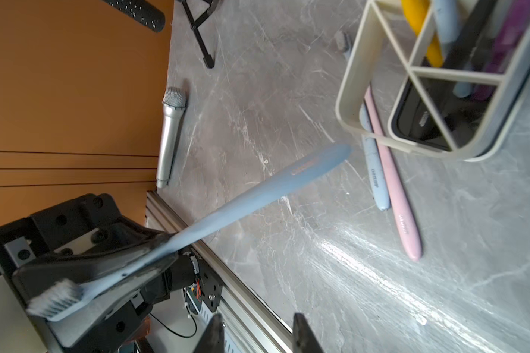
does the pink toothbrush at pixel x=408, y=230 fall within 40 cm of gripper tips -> Yes
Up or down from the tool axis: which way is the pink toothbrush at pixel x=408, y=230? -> Down
